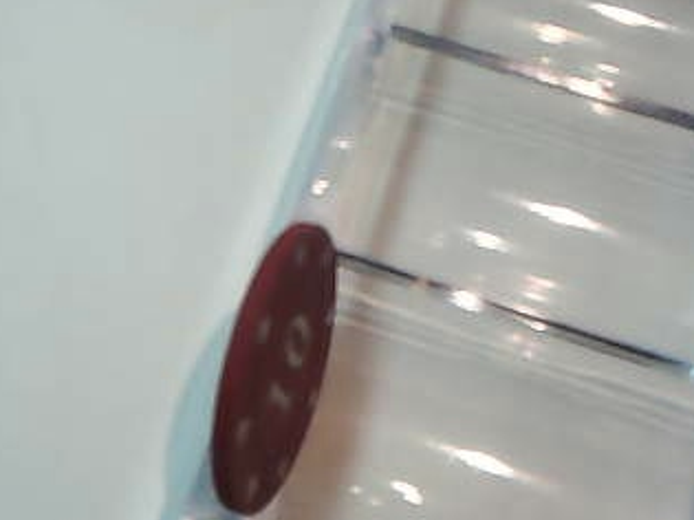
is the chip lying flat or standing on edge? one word Standing
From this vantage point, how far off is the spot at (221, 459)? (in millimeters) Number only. 113
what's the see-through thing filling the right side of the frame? It's a clear plastic tray with dark lines across it.
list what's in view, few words dark red chip, clear plastic tray, pale surface
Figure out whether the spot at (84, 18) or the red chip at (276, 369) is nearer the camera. red chip at (276, 369)
